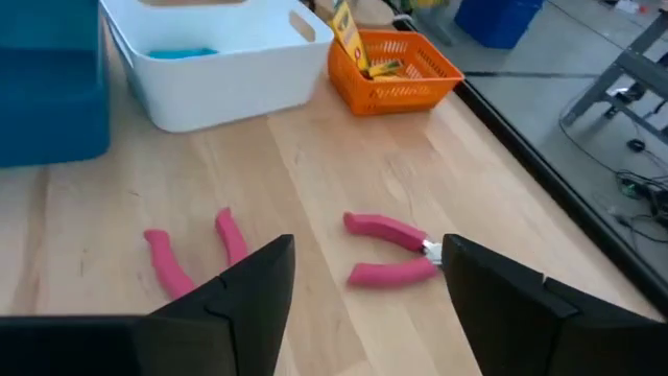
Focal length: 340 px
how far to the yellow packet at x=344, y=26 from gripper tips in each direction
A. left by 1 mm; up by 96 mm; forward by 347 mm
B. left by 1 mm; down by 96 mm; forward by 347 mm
A.
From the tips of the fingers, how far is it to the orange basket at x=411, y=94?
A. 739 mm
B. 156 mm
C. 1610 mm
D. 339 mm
D.
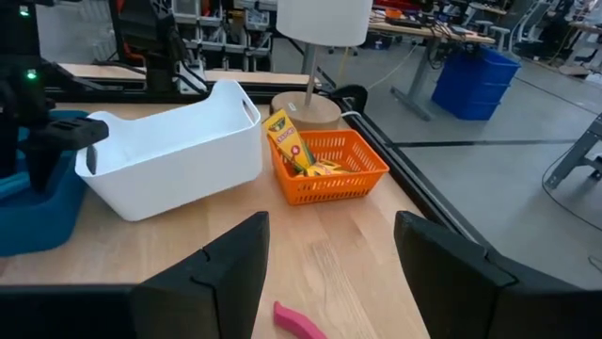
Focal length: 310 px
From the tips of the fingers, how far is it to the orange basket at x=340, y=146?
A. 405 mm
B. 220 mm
A.
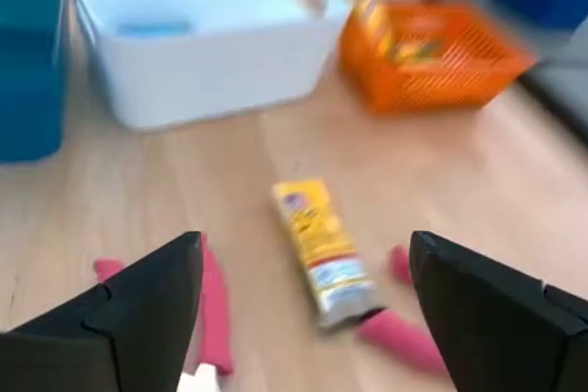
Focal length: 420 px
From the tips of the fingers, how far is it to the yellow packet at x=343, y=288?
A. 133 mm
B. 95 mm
A.
